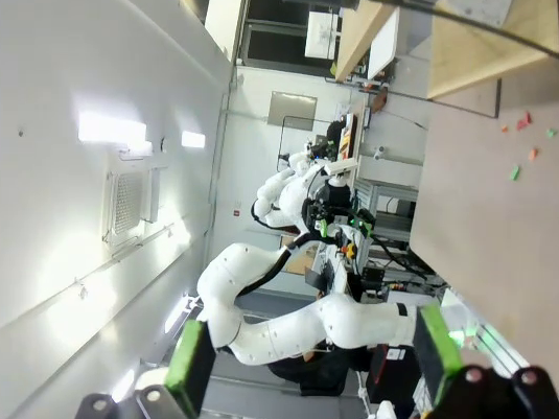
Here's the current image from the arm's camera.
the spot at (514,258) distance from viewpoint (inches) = 21.8
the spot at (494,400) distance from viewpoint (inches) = 3.1
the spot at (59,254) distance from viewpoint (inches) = 88.8
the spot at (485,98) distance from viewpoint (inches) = 27.3
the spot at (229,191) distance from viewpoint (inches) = 205.6
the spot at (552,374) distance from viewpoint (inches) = 15.3
